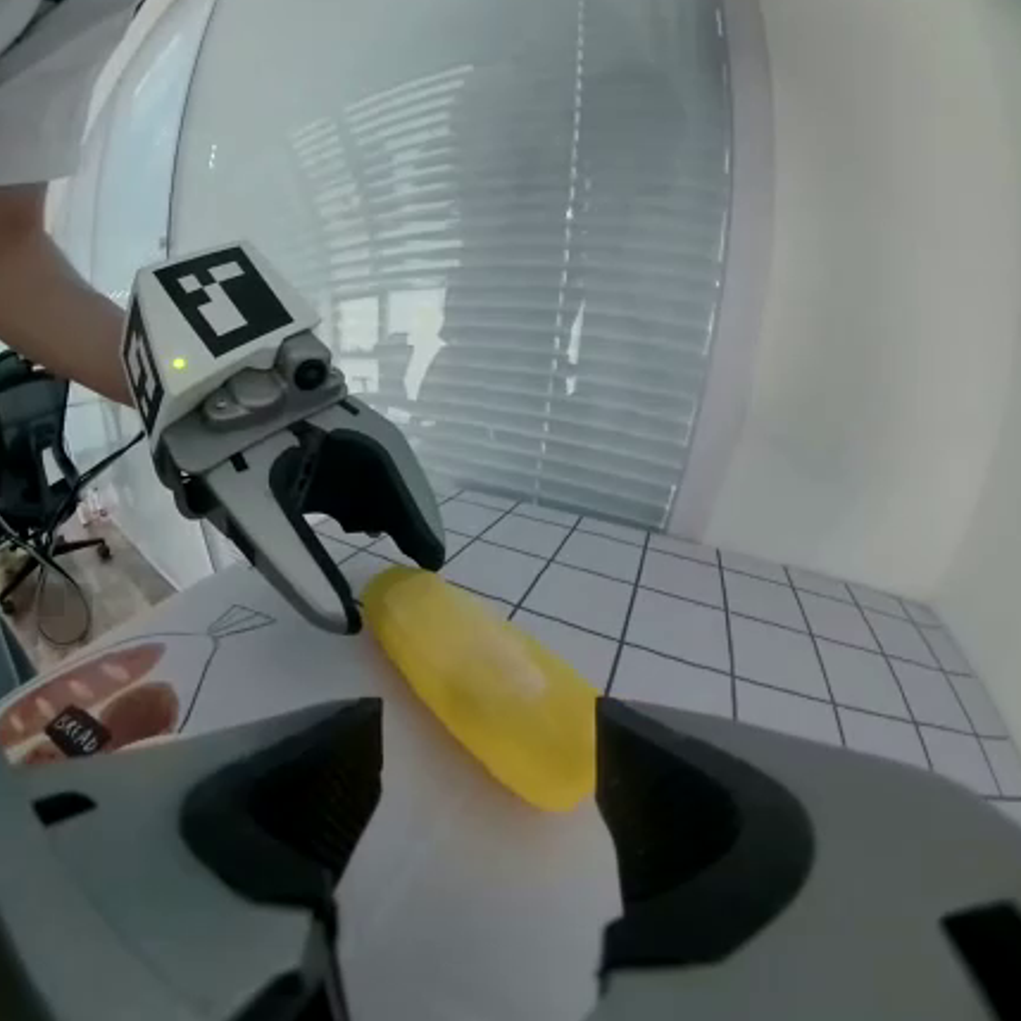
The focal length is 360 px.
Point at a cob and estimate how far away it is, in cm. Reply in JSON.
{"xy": [484, 684], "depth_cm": 12.9}
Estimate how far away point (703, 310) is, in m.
0.261
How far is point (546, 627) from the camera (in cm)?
21.4
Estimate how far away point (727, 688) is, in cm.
16.5
